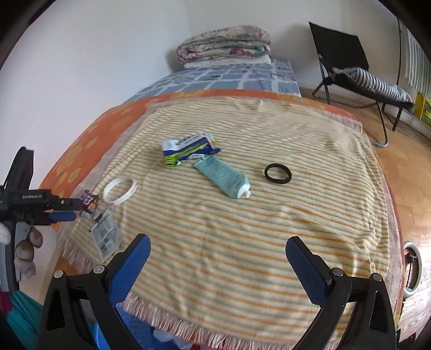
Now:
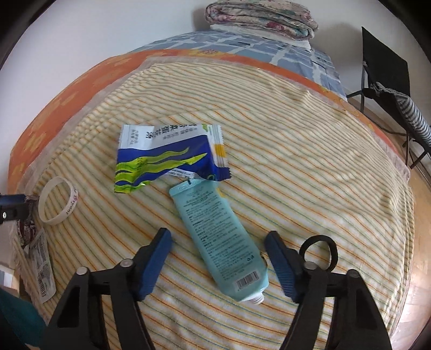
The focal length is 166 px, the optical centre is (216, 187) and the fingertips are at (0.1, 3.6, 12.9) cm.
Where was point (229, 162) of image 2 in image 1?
[220, 147]
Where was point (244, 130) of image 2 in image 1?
[224, 133]
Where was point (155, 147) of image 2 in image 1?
[182, 148]
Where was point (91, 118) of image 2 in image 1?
[128, 147]
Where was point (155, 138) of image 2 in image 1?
[180, 144]
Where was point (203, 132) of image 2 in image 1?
[203, 136]
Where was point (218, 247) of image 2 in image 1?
[222, 176]
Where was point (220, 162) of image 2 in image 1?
[215, 147]
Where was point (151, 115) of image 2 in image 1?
[172, 138]
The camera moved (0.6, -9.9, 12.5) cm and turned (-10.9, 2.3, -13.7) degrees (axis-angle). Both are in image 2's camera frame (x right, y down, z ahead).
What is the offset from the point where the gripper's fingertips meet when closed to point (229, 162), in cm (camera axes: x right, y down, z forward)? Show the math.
Match in image 1: (220, 147)
Lens distortion: small
With the camera's turn undone = (220, 147) rotated by (10.9, -2.3, 13.7) degrees = (227, 113)
Shift in y = 113 − 162 = -49 px
Pixels from centre = 113 − 187 = -74 px
Depth = (focal length × move down − pixels from centre × move ahead) ÷ shift = (166 × (-9.9) − (-74) × 12.5) ÷ (-49) = (-1643.4 − (-925)) ÷ (-49) = -718.4 ÷ (-49) = 14.7 cm
Right of the camera = (x − centre x) × depth ÷ focal length = (229 − 216) × 14.7 ÷ 166 = 1.2 cm
Down from the camera = (y − centre y) × depth ÷ focal length = (162 − 187) × 14.7 ÷ 166 = -2.2 cm
Offset = (right, down, depth) − fingertips = (1.2, -2.2, 14.7) − (0.1, 3.6, 12.9) = (1.1, -5.8, 1.8) cm
Would the fingertips close on that exact spot? no
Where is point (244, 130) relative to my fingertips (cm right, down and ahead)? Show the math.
Match in image 1: (224, 133)
Lens distortion: small
With the camera's turn undone = (224, 133) rotated by (10.9, -2.3, 13.7) degrees = (235, 99)
Shift in y = 99 − 130 = -31 px
Pixels from centre = 99 − 187 = -88 px
Depth = (focal length × move down − pixels from centre × move ahead) ÷ shift = (166 × (-9.9) − (-88) × 12.5) ÷ (-31) = (-1643.4 − (-1100)) ÷ (-31) = -543.4 ÷ (-31) = 17.5 cm
Right of the camera ≈ 3.0 cm
Down from the camera ≈ -6.2 cm
Offset = (right, down, depth) − fingertips = (3.0, -6.2, 17.5) − (0.1, 3.6, 12.9) = (2.9, -9.8, 4.6) cm
Would the fingertips close on that exact spot? no
